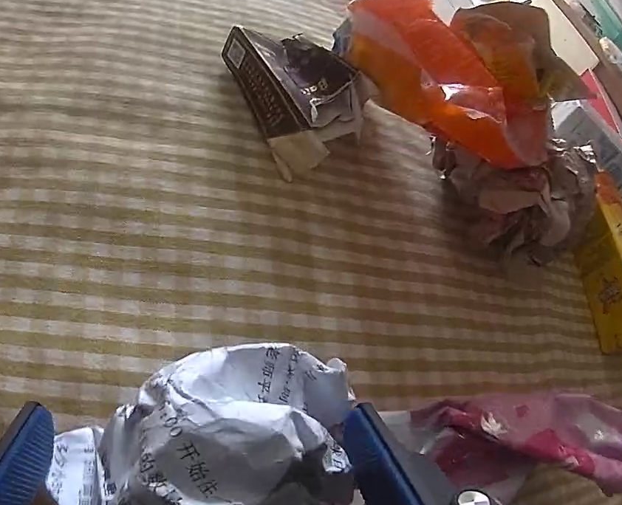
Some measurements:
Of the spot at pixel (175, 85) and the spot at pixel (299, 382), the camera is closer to the spot at pixel (299, 382).
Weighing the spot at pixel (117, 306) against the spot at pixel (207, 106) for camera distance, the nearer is the spot at pixel (117, 306).
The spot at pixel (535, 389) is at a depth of 205 millimeters.
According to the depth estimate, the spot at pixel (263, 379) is 108 millimeters from the camera.
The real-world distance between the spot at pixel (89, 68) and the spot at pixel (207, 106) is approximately 60 millimeters.
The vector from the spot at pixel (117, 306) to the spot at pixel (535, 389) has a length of 199 millimeters.
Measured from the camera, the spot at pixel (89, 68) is 182 millimeters away.
